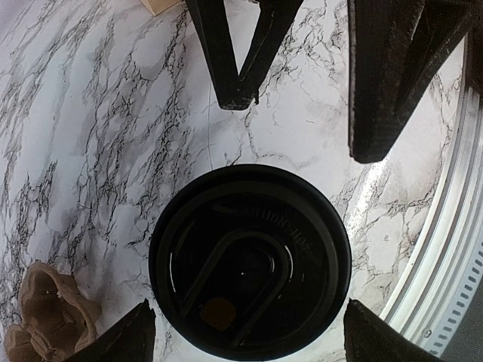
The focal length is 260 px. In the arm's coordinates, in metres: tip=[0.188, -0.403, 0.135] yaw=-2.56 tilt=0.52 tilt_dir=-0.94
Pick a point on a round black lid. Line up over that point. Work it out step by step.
Round black lid: pixel (250, 249)
Going straight down, the gripper lands at: (248, 318)
Offset right in the picture ≈ 0.001 m
Offset up in the picture ≈ 0.029 m
Picture right, in the arm's axes = (cos(yaw), sin(yaw)) = (cos(-2.56), sin(-2.56)) = (-0.836, -0.549)
Picture up, in the arm's axes = (-sin(yaw), cos(yaw)) = (0.549, -0.836)
Move = offset right × picture right + offset up × picture up = 0.001 × (-0.836, -0.549) + 0.029 × (0.549, -0.836) = (0.015, -0.025) m
New position = tip + move = (0.188, -0.403) + (0.015, -0.025) = (0.203, -0.428) m
Length of the move = √(0.015² + (-0.025)²) = 0.029 m
Lined up already (within 0.02 m)? 0.029 ≥ 0.02, so no
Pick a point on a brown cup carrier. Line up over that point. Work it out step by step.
Brown cup carrier: pixel (57, 327)
Going straight down, the gripper lands at: (248, 318)
Offset right in the picture ≈ -0.220 m
Offset up in the picture ≈ -0.092 m
Picture right, in the arm's axes = (cos(yaw), sin(yaw)) = (cos(-2.56), sin(-2.56)) = (-0.836, -0.549)
Picture up, in the arm's axes = (-sin(yaw), cos(yaw)) = (0.549, -0.836)
Move = offset right × picture right + offset up × picture up = -0.220 × (-0.836, -0.549) + (-0.092) × (0.549, -0.836) = (0.133, 0.198) m
New position = tip + move = (0.188, -0.403) + (0.133, 0.198) = (0.321, -0.205) m
Length of the move = √(0.133² + 0.198²) = 0.239 m
Lined up already (within 0.02 m)? 0.239 ≥ 0.02, so no
